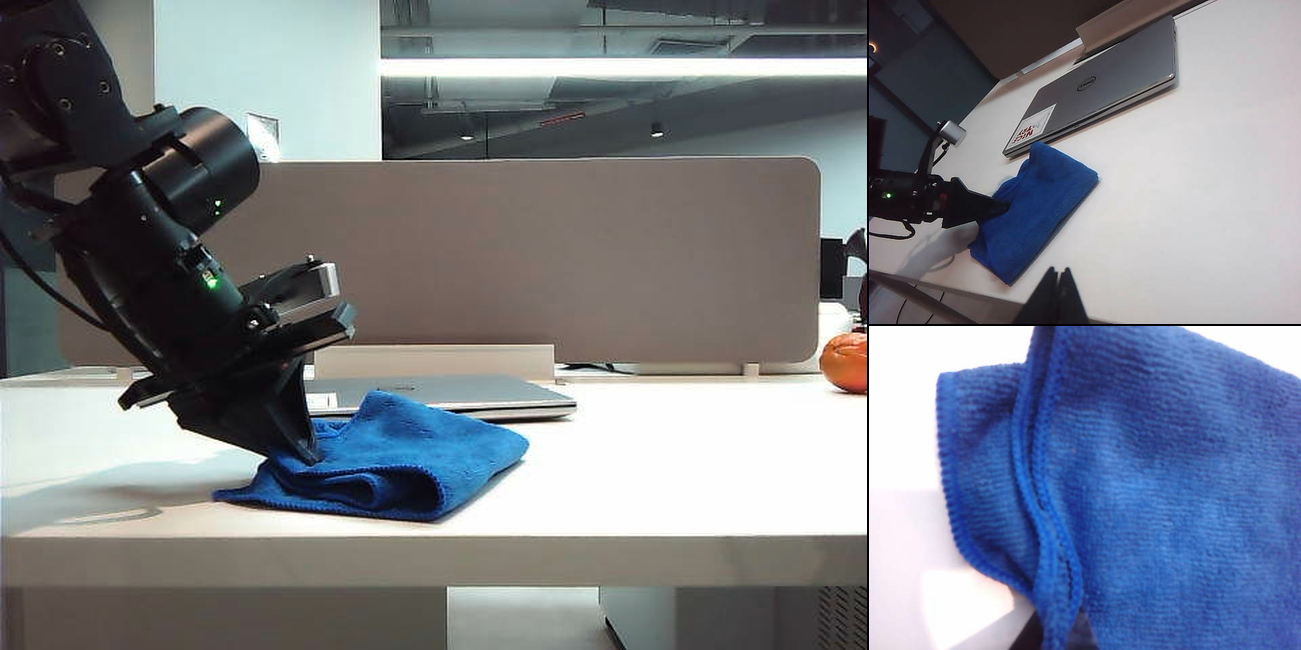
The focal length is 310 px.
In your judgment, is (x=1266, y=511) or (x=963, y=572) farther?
(x=1266, y=511)

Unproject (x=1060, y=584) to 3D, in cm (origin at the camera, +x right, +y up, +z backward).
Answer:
(-0.9, -2.9, -9.3)

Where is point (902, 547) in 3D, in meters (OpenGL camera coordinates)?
(-0.060, -0.019, -0.099)

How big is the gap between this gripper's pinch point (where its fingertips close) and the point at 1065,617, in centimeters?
0.5

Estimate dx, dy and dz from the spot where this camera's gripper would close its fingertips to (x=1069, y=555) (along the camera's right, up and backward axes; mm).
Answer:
(2, 17, -1)

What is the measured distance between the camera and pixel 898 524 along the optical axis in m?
0.100

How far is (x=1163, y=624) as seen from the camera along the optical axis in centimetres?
10.6

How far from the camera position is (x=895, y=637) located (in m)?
0.094

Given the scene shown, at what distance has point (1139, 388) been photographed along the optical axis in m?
0.100

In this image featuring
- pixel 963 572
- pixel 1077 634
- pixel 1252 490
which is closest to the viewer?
pixel 1077 634

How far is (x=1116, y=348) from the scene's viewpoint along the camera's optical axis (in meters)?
0.093

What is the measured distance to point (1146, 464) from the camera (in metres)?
0.111

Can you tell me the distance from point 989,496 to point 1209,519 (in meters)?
0.081

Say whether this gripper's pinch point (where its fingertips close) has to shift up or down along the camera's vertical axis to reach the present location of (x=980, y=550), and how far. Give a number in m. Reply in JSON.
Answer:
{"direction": "up", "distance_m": 0.019}

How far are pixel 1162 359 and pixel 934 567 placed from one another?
0.327ft

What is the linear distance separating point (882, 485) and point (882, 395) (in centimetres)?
3.1

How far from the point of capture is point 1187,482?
11.7cm

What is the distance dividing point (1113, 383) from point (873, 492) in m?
0.085

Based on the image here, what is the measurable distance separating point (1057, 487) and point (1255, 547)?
8.3 centimetres

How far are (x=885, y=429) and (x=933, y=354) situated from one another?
32 millimetres

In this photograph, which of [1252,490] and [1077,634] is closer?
[1077,634]

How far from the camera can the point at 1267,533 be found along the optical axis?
0.125 meters

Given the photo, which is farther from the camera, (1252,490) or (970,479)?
(1252,490)

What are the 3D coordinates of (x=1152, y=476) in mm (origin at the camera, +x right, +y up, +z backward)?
(23, 5, -112)

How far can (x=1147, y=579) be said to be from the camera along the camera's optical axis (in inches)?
4.18

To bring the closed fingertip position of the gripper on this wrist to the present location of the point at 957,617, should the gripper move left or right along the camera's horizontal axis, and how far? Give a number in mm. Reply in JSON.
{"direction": "left", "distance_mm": 34}

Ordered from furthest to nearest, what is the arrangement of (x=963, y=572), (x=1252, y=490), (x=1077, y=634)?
(x=1252, y=490), (x=963, y=572), (x=1077, y=634)
